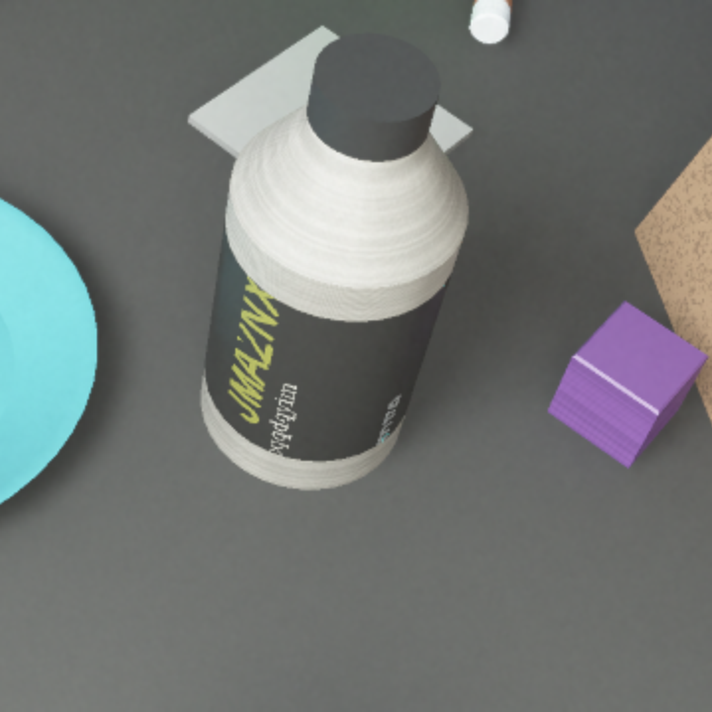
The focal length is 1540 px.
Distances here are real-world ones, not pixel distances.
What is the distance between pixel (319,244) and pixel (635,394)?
12.5 cm.
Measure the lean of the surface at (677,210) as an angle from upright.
15°.
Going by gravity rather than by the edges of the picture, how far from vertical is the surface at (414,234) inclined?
34°.
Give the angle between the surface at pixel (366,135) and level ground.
90°.
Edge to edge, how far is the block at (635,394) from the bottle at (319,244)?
4.5 cm.
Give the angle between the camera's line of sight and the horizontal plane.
52°.
